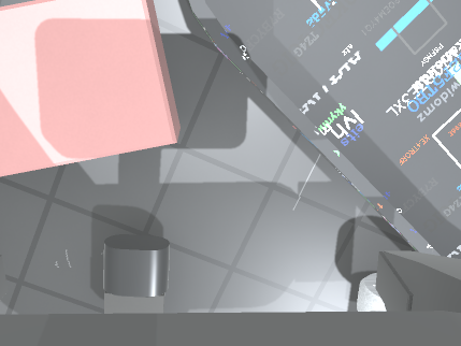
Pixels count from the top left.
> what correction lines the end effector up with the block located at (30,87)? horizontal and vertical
left by 4.8 cm; up by 4.3 cm
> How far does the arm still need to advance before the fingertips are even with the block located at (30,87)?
3.1 cm
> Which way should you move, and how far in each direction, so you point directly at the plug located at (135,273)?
left by 2.4 cm; down by 2.5 cm
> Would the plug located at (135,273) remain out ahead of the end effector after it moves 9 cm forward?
no
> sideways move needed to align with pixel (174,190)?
left by 1.1 cm
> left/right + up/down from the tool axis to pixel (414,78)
right by 7.6 cm; up by 4.3 cm
